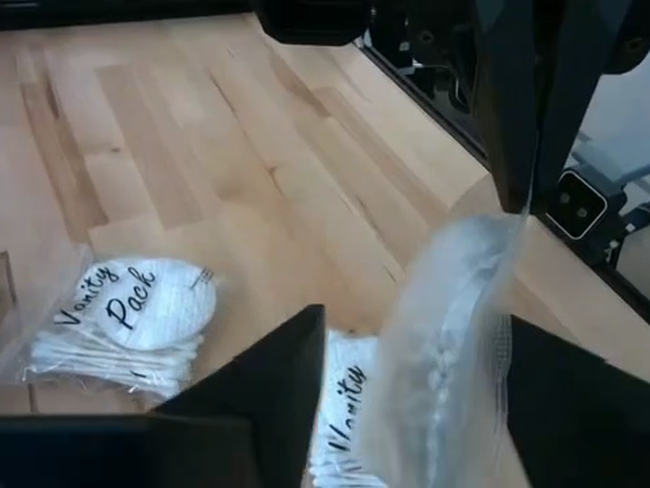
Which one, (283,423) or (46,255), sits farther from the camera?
(46,255)

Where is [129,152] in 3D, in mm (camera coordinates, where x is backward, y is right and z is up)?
(-356, -151, 71)

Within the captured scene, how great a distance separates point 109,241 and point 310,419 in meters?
0.249

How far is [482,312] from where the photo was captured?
0.101 m

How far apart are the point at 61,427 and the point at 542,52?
11.0 centimetres

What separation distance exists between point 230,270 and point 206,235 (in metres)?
0.035

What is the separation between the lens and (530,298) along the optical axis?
11.85 inches

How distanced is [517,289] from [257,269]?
184 mm

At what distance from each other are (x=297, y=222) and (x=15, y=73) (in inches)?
11.47

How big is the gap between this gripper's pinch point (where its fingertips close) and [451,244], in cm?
2.6

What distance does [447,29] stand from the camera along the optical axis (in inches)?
5.26

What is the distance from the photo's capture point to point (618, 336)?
28.7 centimetres

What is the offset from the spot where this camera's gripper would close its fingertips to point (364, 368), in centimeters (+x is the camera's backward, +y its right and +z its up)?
(-11.9, 0.1, -4.4)

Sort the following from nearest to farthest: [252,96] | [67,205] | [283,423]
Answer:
[283,423] → [67,205] → [252,96]

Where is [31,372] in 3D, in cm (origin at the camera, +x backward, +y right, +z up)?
(-23.5, -14.8, -6.5)

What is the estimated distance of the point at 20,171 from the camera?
0.331m

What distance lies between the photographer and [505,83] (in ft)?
0.309

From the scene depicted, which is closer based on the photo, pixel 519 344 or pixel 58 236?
pixel 519 344

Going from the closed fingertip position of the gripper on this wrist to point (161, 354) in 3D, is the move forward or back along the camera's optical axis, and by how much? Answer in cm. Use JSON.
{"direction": "forward", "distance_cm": 12.2}

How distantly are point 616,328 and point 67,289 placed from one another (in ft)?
1.177

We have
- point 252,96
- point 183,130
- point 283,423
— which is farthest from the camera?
point 252,96

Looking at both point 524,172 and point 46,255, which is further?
point 46,255

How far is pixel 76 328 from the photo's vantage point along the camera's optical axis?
0.231 m

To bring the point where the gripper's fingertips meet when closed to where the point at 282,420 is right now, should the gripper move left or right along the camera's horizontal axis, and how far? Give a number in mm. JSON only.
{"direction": "left", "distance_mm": 27}

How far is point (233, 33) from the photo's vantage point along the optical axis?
0.502 m

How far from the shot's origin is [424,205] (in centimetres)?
35.4

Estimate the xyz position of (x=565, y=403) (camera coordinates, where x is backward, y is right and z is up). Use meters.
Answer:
(-0.067, 0.039, -0.026)
